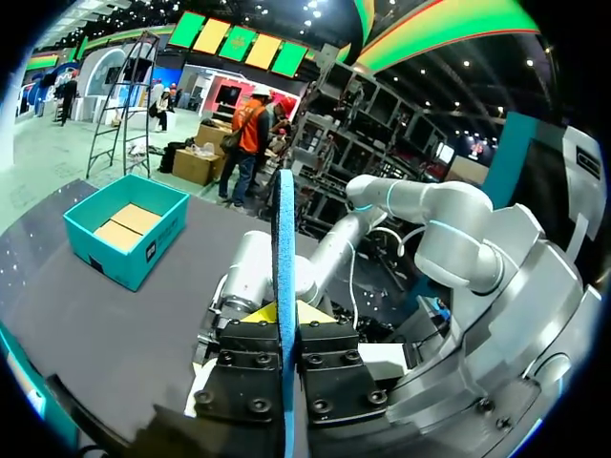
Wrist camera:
The difference in camera distance, the point at (468,176) minus the point at (169,346), is 4.59 m.
From the point at (169,346) to the point at (220,71) it is 7.50 m.
The z-distance from the camera to the point at (236,73) is 4.99 m.
The range from the camera to the point at (220,71) is 4.85 m.
Of the two, the point at (188,76) and the point at (313,148), the farther is the point at (188,76).
In camera coordinates, the point at (135,318) has a depth of 0.34 m.
The real-world distance between the point at (188,76) and the point at (468,176) is approximately 10.27 m.
